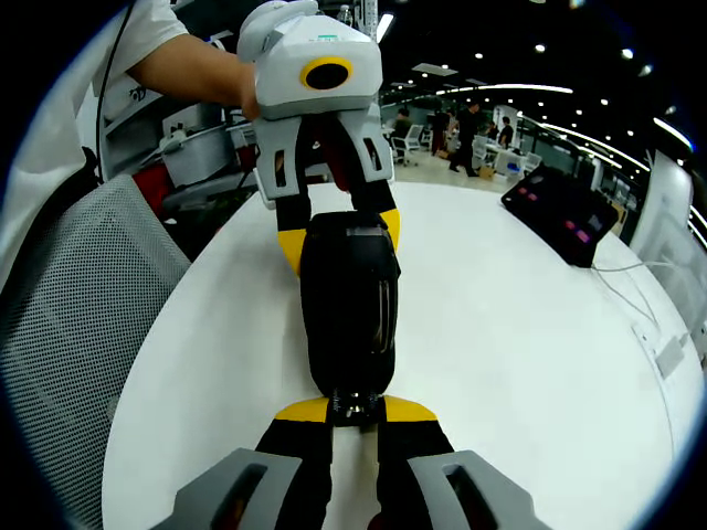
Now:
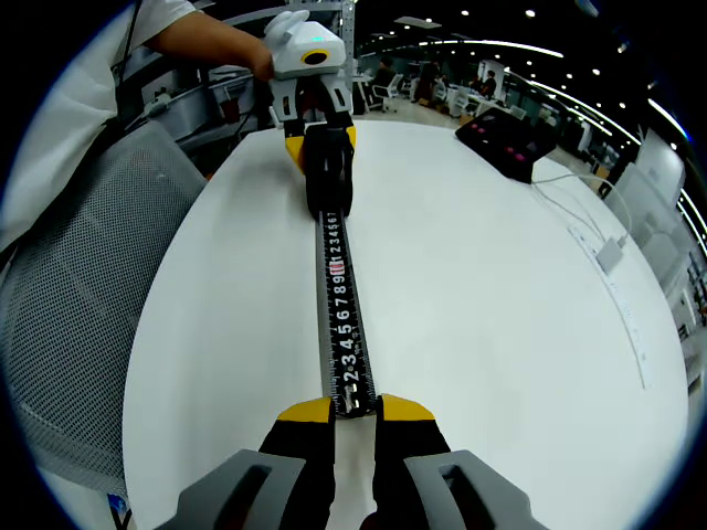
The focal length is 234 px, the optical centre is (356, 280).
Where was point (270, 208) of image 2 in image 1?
[256, 347]
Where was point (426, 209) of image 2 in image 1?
[498, 360]
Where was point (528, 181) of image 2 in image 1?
[588, 265]
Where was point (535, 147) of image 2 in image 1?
[599, 223]
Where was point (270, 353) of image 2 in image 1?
out of view
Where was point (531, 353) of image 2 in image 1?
out of view
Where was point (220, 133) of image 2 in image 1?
[235, 182]
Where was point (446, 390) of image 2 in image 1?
out of view
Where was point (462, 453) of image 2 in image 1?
on the gripper
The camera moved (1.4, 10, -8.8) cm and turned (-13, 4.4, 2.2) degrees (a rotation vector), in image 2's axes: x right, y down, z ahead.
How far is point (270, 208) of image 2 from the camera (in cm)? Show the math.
Same point in image 1: (256, 347)
Lens distortion: too large to triangulate
Estimated depth: about 24.8 cm
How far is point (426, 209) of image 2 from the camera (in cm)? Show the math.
Same point in image 1: (498, 360)
Lens distortion: too large to triangulate
Estimated depth: about 24.6 cm
